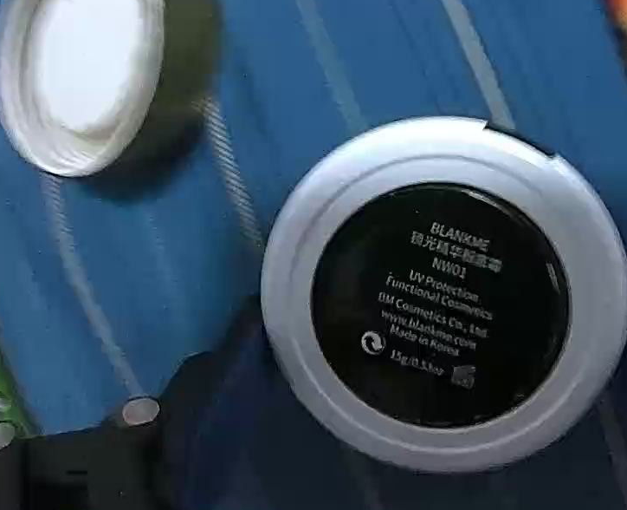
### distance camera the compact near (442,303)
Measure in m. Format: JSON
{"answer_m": 0.087}

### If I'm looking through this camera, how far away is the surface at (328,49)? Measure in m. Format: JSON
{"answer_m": 0.107}

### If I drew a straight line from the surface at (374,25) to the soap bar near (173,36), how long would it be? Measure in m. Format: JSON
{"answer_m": null}

